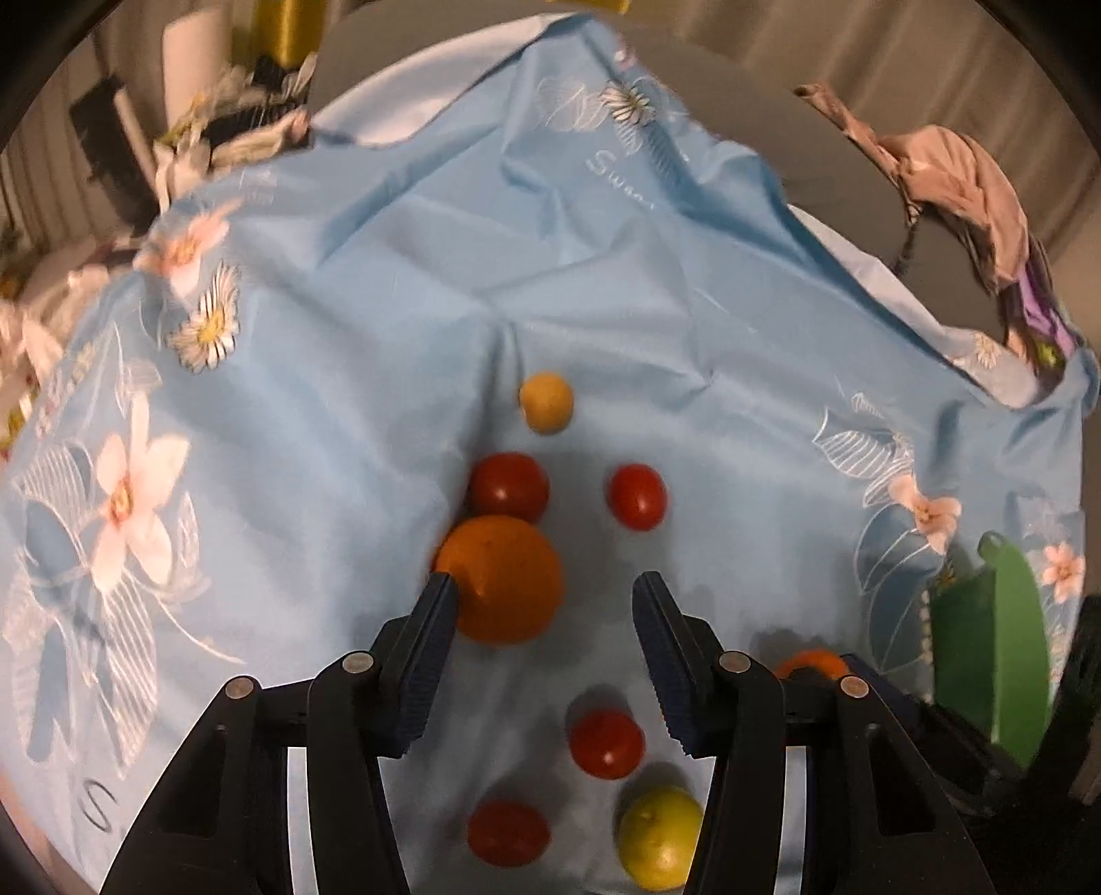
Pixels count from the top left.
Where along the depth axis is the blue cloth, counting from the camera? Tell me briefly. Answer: Its depth is about 17.0 cm.
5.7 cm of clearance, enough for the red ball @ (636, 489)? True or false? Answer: True.
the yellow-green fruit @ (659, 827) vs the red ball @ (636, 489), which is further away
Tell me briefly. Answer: The red ball is more distant.
